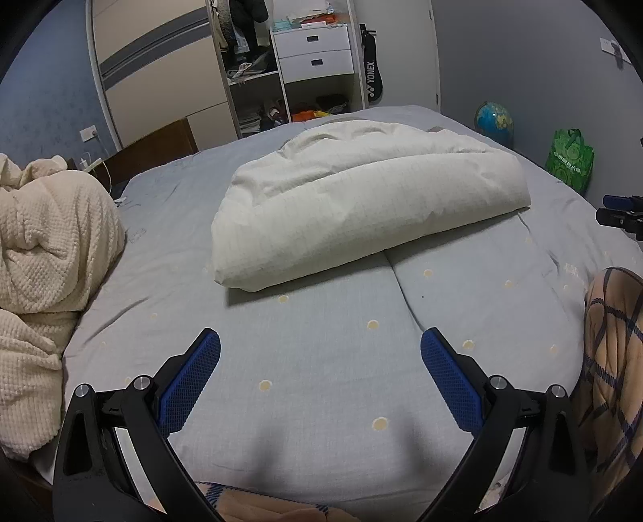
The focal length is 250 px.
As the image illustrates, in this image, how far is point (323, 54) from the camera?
3.715 ft

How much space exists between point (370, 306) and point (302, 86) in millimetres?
1937

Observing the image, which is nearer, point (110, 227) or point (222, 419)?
point (222, 419)

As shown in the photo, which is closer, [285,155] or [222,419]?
[222,419]

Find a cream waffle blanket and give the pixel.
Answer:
(44, 261)

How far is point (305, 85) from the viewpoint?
1546 millimetres

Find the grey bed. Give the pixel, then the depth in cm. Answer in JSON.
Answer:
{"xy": [322, 361], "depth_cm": 21.1}

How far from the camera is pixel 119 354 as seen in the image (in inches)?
9.57

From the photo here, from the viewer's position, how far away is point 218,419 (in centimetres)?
17.6

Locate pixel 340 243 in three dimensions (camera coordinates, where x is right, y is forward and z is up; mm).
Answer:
(22, 260, 24)

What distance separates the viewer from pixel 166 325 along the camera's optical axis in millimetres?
270

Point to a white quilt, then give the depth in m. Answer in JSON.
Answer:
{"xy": [362, 201], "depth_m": 0.256}

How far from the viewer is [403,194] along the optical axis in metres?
0.259

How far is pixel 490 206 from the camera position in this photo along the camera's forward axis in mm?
290

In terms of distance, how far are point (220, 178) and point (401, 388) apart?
66.0 cm

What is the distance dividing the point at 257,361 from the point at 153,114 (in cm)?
161.5

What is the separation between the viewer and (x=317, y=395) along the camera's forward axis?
187 millimetres

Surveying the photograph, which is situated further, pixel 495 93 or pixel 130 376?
pixel 495 93

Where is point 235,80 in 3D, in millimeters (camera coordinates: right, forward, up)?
(-529, 1156, 1151)

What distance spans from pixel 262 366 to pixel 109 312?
1.078ft
